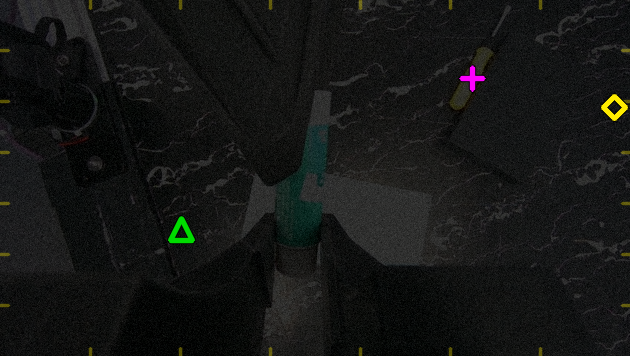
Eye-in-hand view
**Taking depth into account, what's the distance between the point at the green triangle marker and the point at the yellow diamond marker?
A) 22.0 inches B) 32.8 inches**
A

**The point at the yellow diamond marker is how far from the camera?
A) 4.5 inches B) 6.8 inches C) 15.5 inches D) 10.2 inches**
C

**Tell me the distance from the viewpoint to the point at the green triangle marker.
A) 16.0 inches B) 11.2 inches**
A

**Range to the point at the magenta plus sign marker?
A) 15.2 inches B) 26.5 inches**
A

